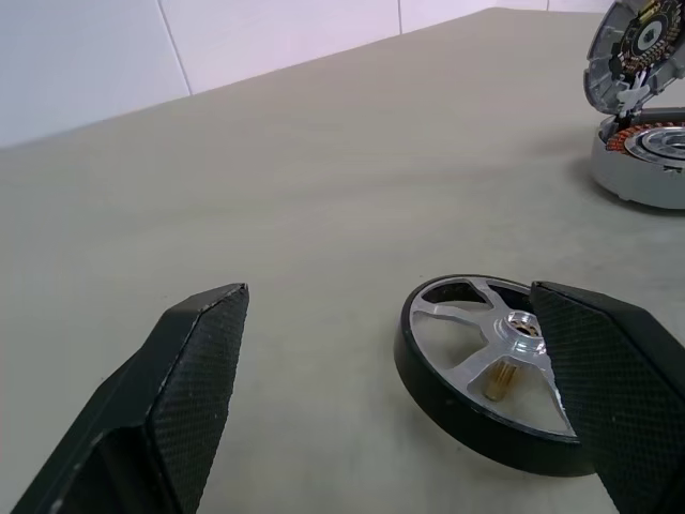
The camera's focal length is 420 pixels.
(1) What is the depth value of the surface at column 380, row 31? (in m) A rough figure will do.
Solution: 0.69 m
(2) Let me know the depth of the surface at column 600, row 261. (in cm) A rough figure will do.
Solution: 21 cm
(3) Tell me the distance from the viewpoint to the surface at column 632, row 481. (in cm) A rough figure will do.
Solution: 7 cm
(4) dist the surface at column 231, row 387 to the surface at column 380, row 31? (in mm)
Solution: 732 mm
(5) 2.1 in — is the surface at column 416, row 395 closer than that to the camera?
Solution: No
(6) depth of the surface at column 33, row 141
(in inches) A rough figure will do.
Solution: 20 in
